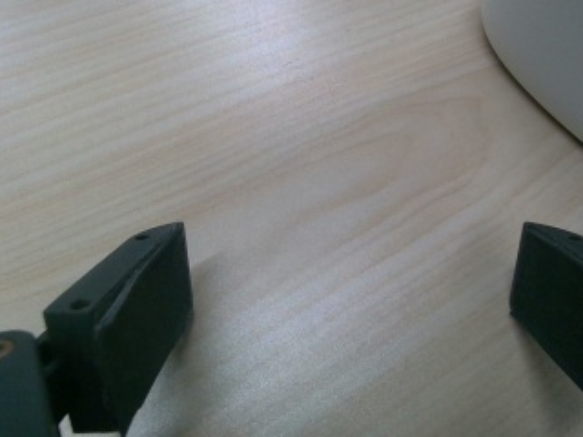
point (290,148) distance from lens (cm):
13.7
camera-to-point (328,334) distance (cm):
10.7
additional distance point (365,40) beyond point (61,288) (cm):
4.5
